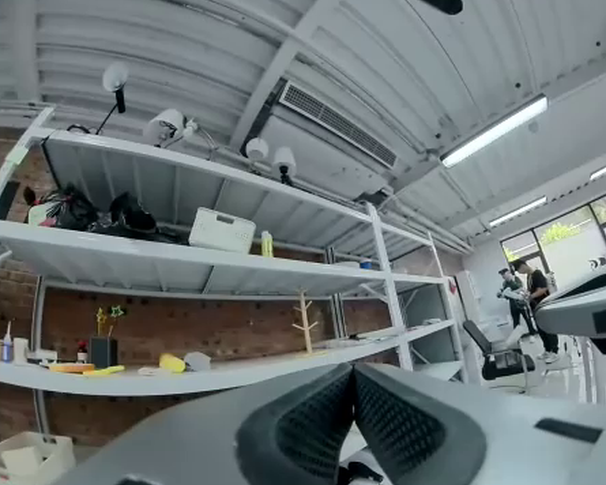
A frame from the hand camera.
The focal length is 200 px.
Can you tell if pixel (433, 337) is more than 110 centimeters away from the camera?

Yes.

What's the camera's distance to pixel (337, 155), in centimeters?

About 174.0 centimeters.

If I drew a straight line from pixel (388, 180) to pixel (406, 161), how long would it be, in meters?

About 0.366 meters.

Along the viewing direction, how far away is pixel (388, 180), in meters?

About 2.506 meters.

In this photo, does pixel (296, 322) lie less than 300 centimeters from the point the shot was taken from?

Yes.

